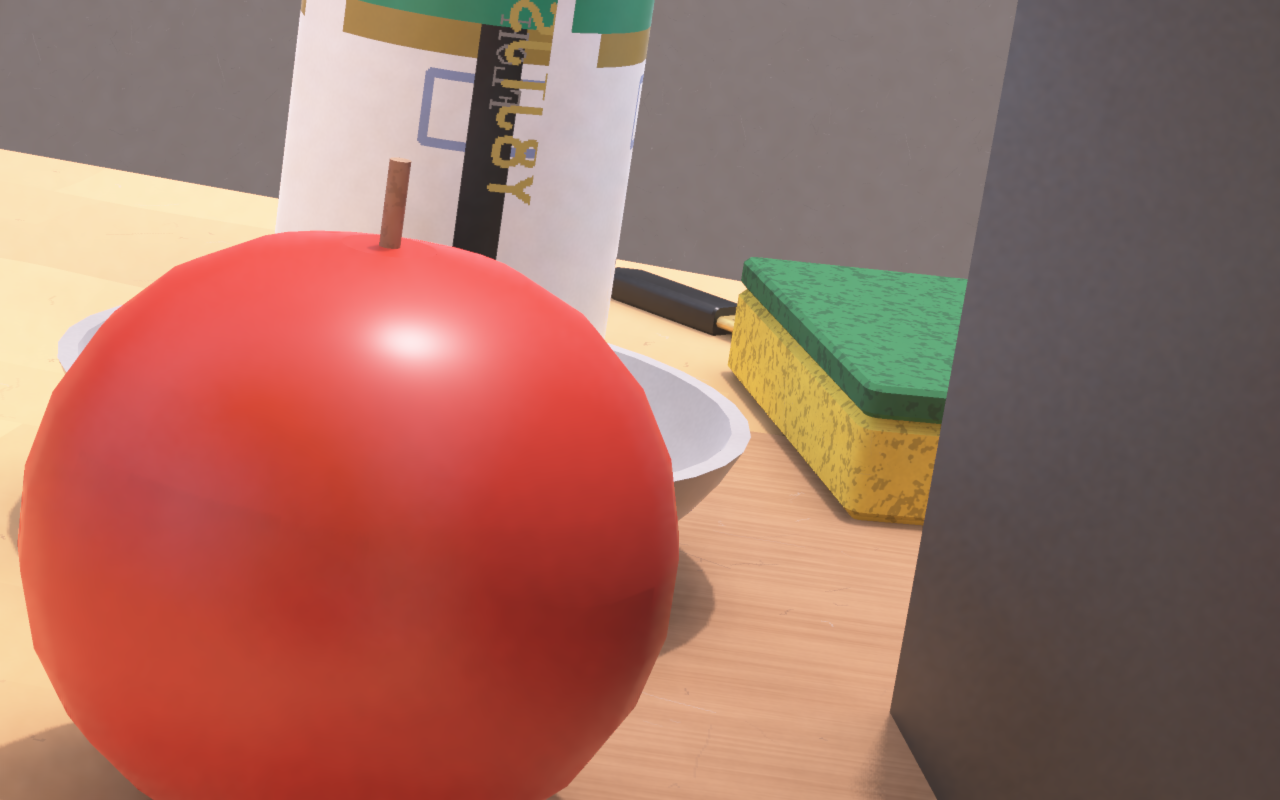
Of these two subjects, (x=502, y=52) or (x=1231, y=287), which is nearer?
(x=1231, y=287)

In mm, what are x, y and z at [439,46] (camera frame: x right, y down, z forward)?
(-37, -65, 520)

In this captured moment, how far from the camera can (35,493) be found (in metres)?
0.32

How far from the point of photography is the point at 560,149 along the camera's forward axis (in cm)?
53.1

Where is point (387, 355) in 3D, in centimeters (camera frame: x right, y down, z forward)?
(-2.7, -0.5, 30.3)

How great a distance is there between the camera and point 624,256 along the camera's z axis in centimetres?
286.9

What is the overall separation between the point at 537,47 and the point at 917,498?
0.11 metres

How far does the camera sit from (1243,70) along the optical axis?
0.29 meters

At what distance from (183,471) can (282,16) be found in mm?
2485

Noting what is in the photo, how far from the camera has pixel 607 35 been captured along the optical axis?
0.53 m

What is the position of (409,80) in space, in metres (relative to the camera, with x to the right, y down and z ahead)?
(-0.043, -0.059, 0.523)

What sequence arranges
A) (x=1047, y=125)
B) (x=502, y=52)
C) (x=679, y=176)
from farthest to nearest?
(x=679, y=176) → (x=502, y=52) → (x=1047, y=125)

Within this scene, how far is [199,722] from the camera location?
0.30 meters

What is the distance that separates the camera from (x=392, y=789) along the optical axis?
1.004 ft

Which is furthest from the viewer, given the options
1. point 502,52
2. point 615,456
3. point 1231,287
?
point 502,52

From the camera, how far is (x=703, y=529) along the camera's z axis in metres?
0.48

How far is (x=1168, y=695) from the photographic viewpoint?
0.29 metres

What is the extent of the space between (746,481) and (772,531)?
1.13 inches

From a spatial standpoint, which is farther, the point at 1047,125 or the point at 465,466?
the point at 1047,125

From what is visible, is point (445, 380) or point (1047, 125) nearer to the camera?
point (445, 380)

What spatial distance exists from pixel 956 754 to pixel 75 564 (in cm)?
12.4

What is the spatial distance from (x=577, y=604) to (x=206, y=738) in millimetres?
42

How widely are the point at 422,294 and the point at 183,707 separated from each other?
5.2 centimetres
